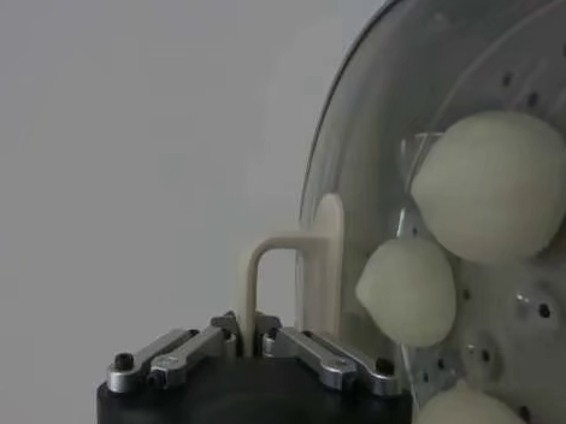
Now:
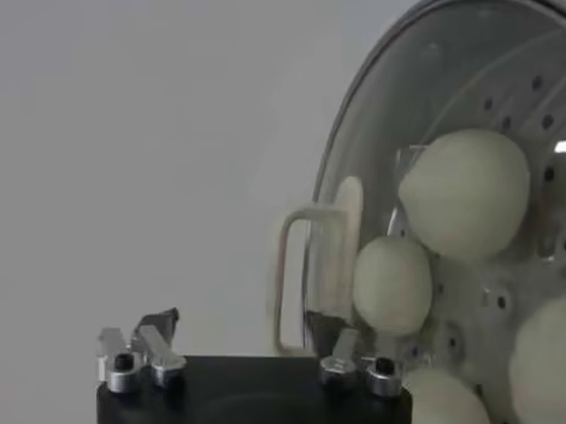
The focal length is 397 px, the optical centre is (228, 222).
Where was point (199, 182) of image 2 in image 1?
[180, 189]
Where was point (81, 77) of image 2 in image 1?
[36, 89]
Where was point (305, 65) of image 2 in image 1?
[282, 48]
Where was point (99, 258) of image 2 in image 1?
[82, 284]
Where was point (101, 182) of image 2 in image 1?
[74, 202]
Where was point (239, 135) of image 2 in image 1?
[218, 133]
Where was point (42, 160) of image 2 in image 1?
[6, 185]
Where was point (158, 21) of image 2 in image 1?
[113, 16]
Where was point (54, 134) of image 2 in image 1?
[15, 155]
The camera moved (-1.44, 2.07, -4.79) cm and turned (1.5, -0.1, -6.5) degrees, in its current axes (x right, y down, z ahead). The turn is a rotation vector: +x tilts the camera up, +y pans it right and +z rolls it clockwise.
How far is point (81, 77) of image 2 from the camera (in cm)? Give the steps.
Match in image 1: (36, 89)
Lens distortion: small
Without the rotation = (36, 89) rotated by (-1.5, 0.1, 6.5) degrees = (54, 80)
Disparity in x = 54 - 81 = -27 px
Pixels from centre = 54 - 228 = -174 px
Depth = (focal length * move right - pixels from centre * move ahead) / disparity = (397 * (-1.44) - (-174) * (-4.79)) / (-27) = (-571.68 - 833.46) / (-27) = -1405.14 / (-27) = 52.0 cm
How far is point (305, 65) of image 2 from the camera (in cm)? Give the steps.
Match in image 1: (282, 48)
Lens distortion: small
Without the rotation = (282, 48) rotated by (-1.5, 0.1, 6.5) degrees = (301, 67)
Disparity in x = 301 - 305 = -4 px, too small to triangulate
Depth by eye ~ 53.3 cm
